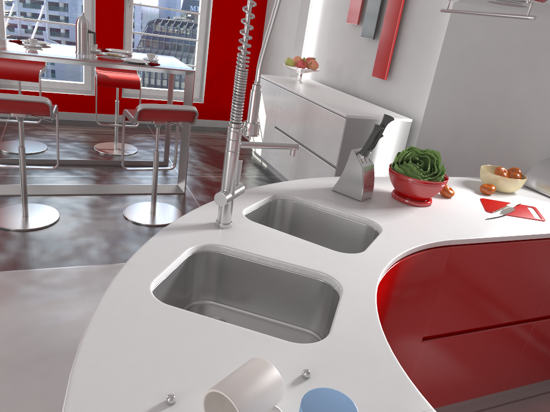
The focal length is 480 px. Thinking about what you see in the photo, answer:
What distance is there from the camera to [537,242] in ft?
5.78

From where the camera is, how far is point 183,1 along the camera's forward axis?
5.63 metres

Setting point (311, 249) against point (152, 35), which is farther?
point (152, 35)

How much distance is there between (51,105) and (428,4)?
2.79m

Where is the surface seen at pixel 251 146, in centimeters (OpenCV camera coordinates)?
(-7, -17, 134)

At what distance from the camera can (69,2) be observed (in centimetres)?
519

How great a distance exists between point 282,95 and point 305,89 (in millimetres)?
222

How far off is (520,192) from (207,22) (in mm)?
4660

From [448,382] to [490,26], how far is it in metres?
2.12

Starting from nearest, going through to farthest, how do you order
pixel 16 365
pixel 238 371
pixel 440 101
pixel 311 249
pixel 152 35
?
pixel 238 371 < pixel 311 249 < pixel 16 365 < pixel 440 101 < pixel 152 35

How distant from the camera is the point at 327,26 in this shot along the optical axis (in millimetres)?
5001

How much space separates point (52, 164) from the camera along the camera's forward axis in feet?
13.5

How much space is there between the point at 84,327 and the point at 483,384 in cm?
180

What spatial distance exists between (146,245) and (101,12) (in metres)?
4.85

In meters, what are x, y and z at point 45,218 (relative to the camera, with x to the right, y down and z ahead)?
(-1.53, 0.08, 3.16)

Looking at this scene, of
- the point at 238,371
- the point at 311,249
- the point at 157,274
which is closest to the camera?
the point at 238,371

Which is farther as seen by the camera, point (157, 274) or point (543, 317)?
point (543, 317)

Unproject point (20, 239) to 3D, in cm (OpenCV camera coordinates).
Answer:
(-154, 20, 289)

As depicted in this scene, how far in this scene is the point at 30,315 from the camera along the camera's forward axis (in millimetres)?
2257

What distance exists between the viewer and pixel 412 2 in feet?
12.5

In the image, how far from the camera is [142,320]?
0.95 metres

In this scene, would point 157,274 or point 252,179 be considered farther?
point 252,179

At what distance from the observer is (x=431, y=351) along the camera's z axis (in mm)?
1777
